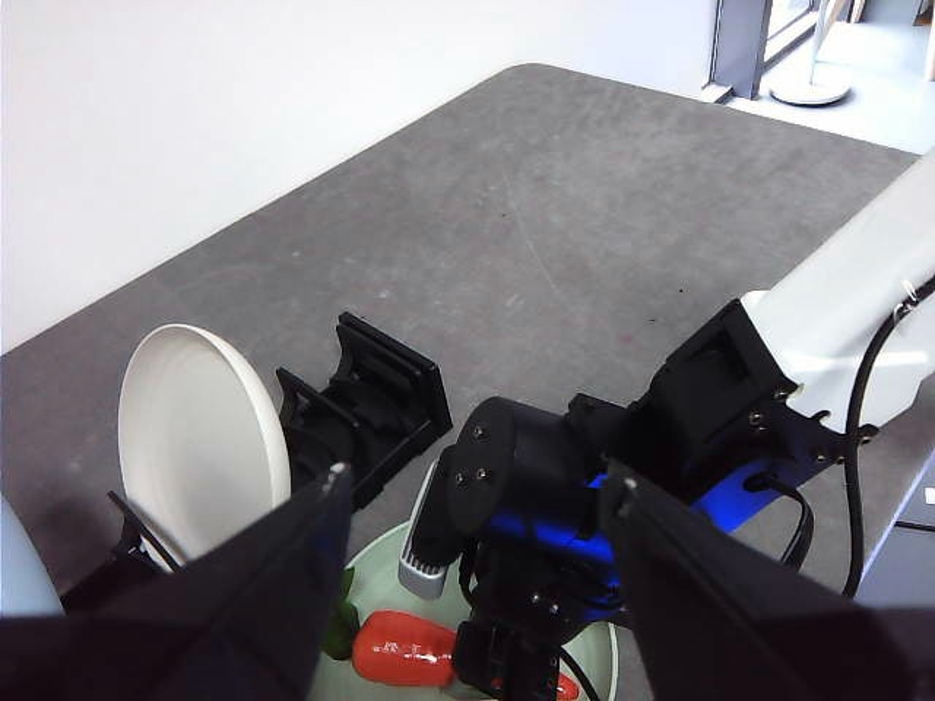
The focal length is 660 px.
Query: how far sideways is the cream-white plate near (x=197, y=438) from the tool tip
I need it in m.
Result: Roughly 0.209 metres to the left for the cream-white plate near (x=197, y=438).
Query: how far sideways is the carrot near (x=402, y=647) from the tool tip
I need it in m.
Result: Roughly 0.044 metres to the left for the carrot near (x=402, y=647).
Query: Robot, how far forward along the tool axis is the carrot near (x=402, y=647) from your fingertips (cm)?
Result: Approximately 18.8 centimetres.
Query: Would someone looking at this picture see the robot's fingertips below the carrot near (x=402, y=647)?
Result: No.
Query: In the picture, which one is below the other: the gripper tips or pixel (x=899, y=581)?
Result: Pixel (x=899, y=581) appears below the gripper tips in the picture.
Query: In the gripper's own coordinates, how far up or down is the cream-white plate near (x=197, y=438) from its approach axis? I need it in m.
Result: The TCP, moving up or down in gripper coordinates to center on the cream-white plate near (x=197, y=438), needs to go 0.163 metres down.
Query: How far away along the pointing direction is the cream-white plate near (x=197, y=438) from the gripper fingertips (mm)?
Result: Around 327 millimetres forward.
